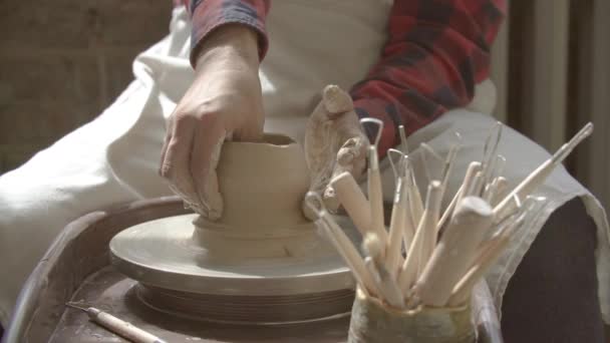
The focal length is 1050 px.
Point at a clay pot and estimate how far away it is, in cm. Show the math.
Pixel: (261, 202)
Edge pixels: (247, 256), (276, 135)
Span in pixels = √((276 − 247)² + (256 − 135)²) = 124 px
Real span ≈ 13.5 cm
Distance from the camera = focal length × real span / span in pixels = 1050 × 13.5 / 124 = 114.3 cm
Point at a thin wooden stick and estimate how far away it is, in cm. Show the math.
Pixel: (397, 225)
Edge pixels: (392, 275), (405, 158)
Span in pixels = √((405 − 392)² + (275 − 158)²) = 118 px
Real span ≈ 9.7 cm
Distance from the camera = focal length × real span / span in pixels = 1050 × 9.7 / 118 = 86.3 cm
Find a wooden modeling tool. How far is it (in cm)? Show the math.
Pixel: (375, 184)
Edge pixels: (371, 118), (383, 243)
Span in pixels = √((383 − 371)² + (243 − 118)²) = 126 px
Real span ≈ 10.5 cm
Distance from the camera = focal length × real span / span in pixels = 1050 × 10.5 / 126 = 87.5 cm
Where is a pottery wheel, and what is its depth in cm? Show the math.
Pixel: (233, 273)
Edge pixels: (112, 259), (351, 287)
Span in pixels = √((351 − 112)² + (287 − 259)²) = 241 px
Real span ≈ 24.8 cm
Distance from the camera = focal length × real span / span in pixels = 1050 × 24.8 / 241 = 108.0 cm
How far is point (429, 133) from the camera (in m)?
1.499
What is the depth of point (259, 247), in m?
1.147
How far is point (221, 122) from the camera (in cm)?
112.6
